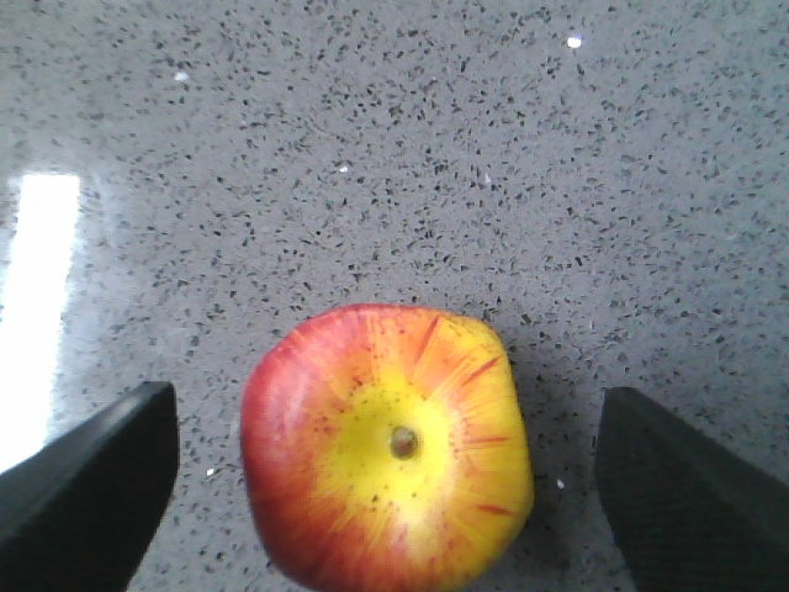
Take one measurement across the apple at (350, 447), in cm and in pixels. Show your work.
Actual size ~ 5.9 cm
Endpoints: (242, 447), (527, 447)
Apparent size = 527 - 242 = 285 px
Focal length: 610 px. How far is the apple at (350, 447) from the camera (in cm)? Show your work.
Depth = focal length * actual size / apparent size = 610 * 5.9 / 285 = 12.6 cm
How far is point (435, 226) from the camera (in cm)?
19.7
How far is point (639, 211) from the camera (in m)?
0.20
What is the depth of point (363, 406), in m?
0.13
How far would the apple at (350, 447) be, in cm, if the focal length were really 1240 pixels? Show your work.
Depth = focal length * actual size / apparent size = 1240 * 5.9 / 285 = 25.7 cm
